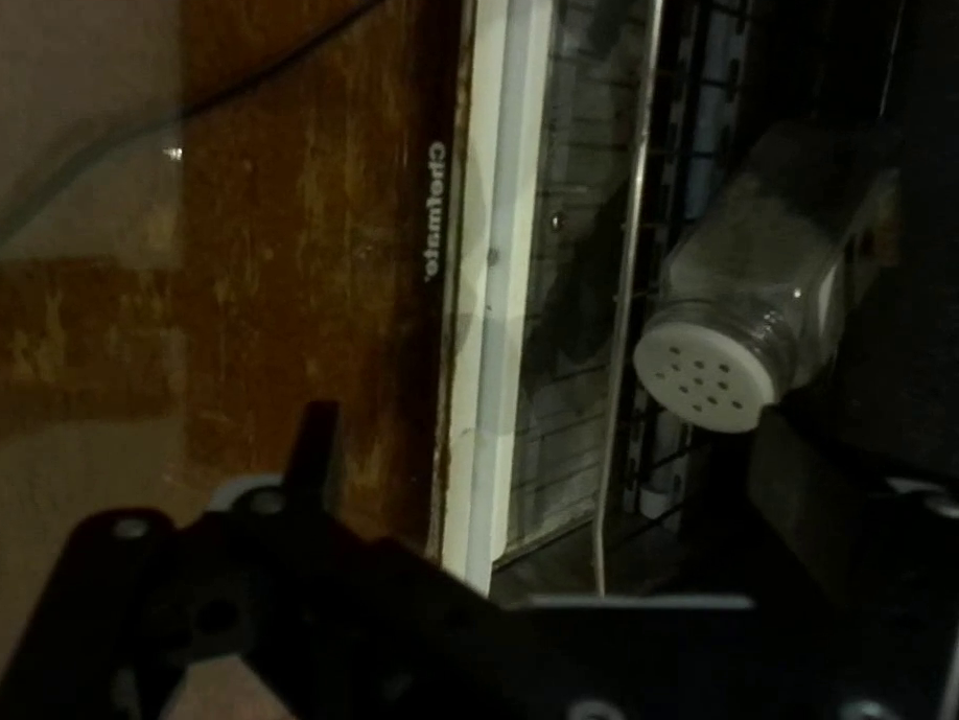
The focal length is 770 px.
From this photo, how wide is the jar at (x=757, y=289)? No need to be exact.
2 inches.

